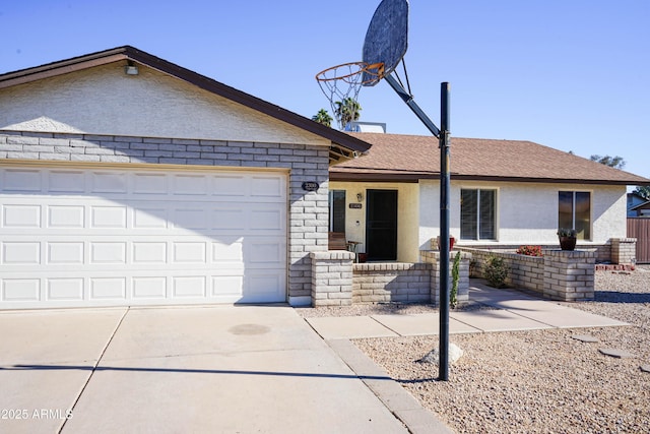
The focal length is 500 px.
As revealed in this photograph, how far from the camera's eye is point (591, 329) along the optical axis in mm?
7590

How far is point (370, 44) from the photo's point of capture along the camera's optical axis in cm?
654

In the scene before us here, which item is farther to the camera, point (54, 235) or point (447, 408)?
point (54, 235)

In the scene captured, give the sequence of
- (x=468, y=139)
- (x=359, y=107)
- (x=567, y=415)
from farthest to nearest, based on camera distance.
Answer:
(x=359, y=107), (x=468, y=139), (x=567, y=415)

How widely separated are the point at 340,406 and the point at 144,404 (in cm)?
173

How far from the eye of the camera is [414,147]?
56.1 ft

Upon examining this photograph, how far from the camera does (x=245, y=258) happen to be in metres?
8.98

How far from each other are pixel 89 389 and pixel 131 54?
17.8 ft

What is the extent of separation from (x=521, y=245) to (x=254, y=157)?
31.5 ft

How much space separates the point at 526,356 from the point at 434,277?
3.48 metres

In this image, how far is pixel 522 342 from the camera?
22.4ft

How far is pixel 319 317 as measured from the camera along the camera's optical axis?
806 centimetres

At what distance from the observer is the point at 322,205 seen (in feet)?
29.8

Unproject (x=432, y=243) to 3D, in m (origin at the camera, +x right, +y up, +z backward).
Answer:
(3.01, -0.74, -14.04)

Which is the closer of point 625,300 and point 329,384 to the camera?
point 329,384

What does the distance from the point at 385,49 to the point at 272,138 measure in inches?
132

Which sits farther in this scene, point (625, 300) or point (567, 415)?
point (625, 300)

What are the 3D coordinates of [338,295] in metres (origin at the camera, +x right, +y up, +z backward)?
(0.24, -1.39, -8.89)

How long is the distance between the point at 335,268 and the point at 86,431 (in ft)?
17.8

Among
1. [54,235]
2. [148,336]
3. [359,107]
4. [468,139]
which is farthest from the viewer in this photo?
[359,107]

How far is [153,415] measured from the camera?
418cm

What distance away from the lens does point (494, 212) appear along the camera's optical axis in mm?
14984

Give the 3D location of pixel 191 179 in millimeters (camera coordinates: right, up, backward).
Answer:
(-2351, 661, -8805)
